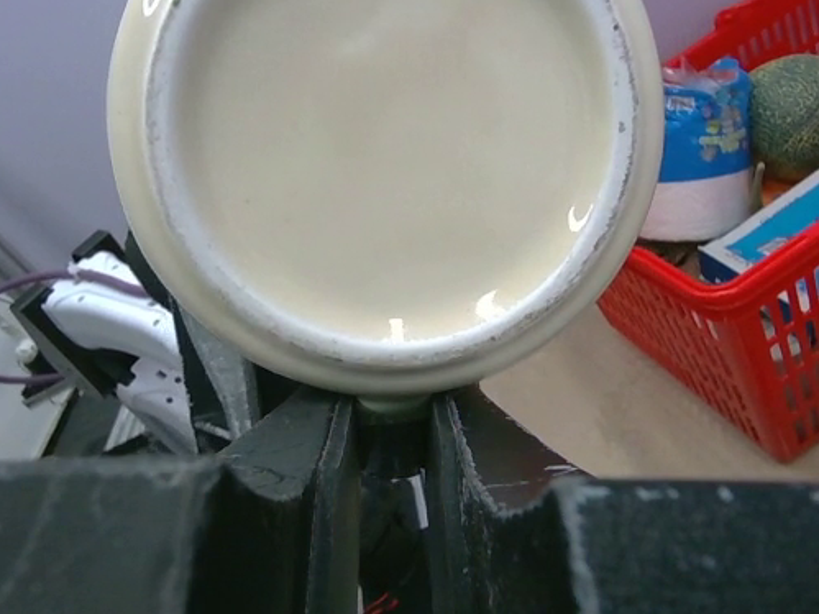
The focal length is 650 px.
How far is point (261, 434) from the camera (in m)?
0.088
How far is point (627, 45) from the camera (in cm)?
9.1
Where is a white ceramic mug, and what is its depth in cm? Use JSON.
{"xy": [386, 89], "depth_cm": 9.1}
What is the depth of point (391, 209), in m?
0.094
